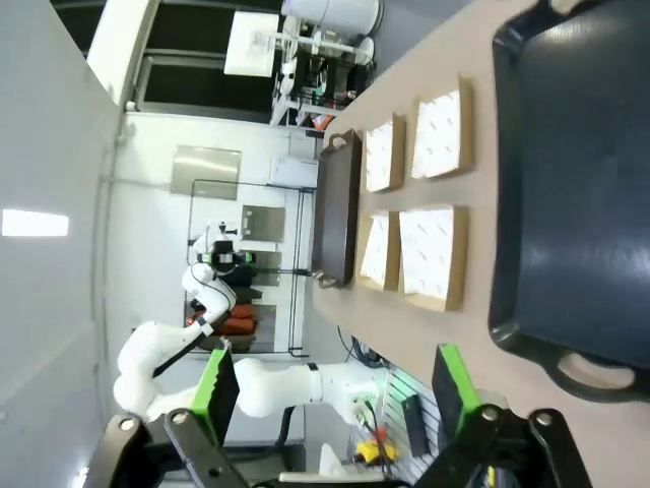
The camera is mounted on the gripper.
Of the spot at (389, 302) and the spot at (64, 380), the one with the larger depth is the spot at (64, 380).
As far as I can tell, the spot at (471, 86) is 463 mm from the camera.
In this image, the depth of the spot at (352, 468) is roughly 968 mm.
Seen from the camera, the spot at (48, 319) lies at a depth of 2468 mm.
